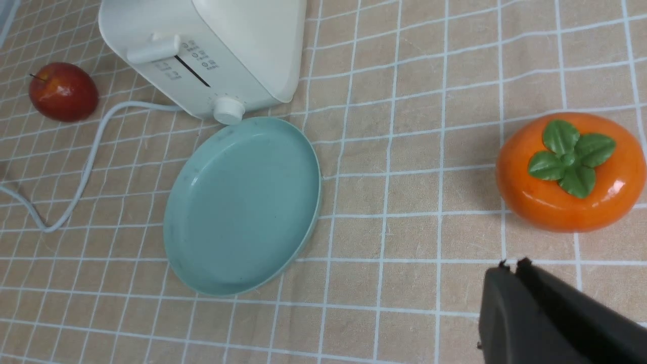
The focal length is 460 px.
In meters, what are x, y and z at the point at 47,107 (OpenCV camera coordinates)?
(-0.383, -0.111, 0.618)

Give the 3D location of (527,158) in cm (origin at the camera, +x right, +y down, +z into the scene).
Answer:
(12.8, -2.1, 30.3)

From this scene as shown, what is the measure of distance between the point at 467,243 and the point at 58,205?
546 mm

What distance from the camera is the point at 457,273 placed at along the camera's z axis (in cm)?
35.6

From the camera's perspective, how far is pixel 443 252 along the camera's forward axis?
1.203 ft

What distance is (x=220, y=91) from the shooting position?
45.7cm

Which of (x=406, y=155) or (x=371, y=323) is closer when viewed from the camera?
(x=371, y=323)

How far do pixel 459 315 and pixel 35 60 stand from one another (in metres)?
0.849

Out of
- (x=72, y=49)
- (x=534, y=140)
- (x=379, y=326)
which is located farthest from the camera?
(x=72, y=49)

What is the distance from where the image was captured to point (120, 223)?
0.555 m

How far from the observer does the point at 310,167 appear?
445mm

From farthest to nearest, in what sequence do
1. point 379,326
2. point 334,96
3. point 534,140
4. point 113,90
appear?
1. point 113,90
2. point 334,96
3. point 379,326
4. point 534,140

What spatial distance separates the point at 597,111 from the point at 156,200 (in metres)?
0.456

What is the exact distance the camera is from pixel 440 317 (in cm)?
34.9

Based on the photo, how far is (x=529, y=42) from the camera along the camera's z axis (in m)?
0.402

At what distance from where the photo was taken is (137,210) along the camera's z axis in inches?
21.67

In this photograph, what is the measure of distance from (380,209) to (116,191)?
36.2 cm

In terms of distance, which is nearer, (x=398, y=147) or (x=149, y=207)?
(x=398, y=147)

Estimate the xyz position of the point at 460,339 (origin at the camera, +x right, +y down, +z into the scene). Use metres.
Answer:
(0.093, 0.109, 0.337)

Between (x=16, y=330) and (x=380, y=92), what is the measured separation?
529 mm

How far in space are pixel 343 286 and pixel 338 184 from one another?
0.098 meters

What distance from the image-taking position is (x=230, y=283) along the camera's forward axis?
437 mm

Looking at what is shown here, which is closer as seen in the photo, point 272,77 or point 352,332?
point 352,332
